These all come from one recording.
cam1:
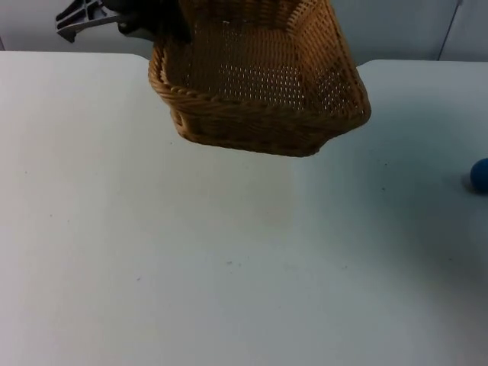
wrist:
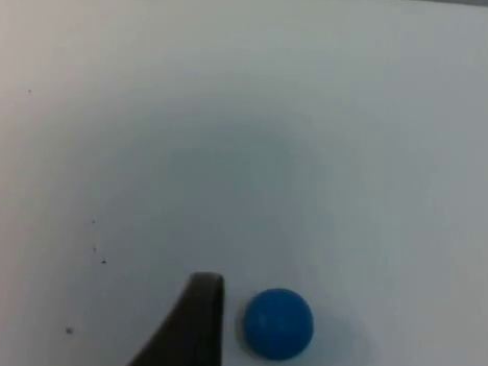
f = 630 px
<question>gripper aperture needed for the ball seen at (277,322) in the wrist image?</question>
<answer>44 mm</answer>
